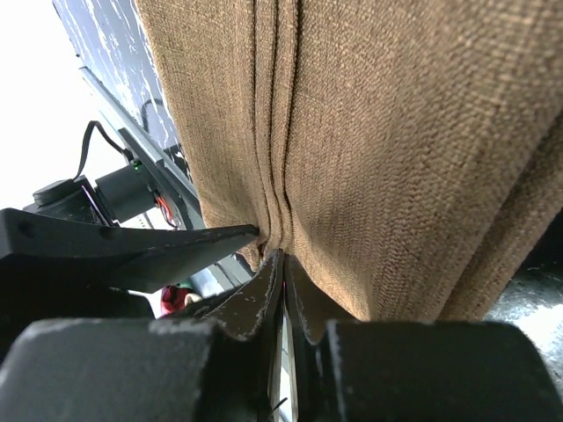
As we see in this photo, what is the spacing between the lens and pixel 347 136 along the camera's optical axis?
98 mm

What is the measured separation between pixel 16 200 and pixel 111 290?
65.0 cm

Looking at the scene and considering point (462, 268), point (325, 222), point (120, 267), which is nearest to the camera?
point (462, 268)

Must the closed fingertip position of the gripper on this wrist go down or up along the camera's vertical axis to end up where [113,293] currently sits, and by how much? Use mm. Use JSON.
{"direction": "down", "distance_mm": 22}

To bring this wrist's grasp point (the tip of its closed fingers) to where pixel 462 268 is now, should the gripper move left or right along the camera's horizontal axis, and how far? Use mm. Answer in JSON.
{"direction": "right", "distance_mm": 45}

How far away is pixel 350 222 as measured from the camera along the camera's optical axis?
0.115 metres

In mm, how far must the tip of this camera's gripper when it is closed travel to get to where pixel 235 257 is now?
166

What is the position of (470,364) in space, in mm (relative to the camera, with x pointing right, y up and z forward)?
(17, -14, 31)

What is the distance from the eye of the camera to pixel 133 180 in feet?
1.372

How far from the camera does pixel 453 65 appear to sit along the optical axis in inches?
2.44

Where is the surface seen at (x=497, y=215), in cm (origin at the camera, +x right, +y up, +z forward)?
(4.4, 0.0, 7.0)

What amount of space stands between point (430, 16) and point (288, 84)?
4.8cm

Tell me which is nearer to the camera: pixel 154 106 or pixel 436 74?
pixel 436 74

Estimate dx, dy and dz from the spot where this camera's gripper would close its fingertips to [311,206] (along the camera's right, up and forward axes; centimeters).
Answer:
(1.2, 2.3, -1.8)

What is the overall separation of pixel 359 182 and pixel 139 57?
22.8cm

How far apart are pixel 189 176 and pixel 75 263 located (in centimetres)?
17.3

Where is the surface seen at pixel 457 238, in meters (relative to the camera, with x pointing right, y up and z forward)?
(0.040, -0.005, 0.078)

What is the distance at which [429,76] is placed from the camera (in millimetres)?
67

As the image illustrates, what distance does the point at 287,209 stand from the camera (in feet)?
0.502

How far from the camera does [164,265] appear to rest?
180mm

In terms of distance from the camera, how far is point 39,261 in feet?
0.433

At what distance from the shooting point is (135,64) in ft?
0.905

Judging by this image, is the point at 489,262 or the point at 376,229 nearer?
the point at 489,262

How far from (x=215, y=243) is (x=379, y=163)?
4.68 inches

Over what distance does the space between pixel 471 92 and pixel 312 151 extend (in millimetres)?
59

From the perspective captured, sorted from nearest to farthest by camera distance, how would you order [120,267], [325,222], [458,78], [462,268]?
[458,78] < [462,268] < [325,222] < [120,267]

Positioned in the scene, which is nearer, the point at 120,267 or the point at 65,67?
the point at 120,267
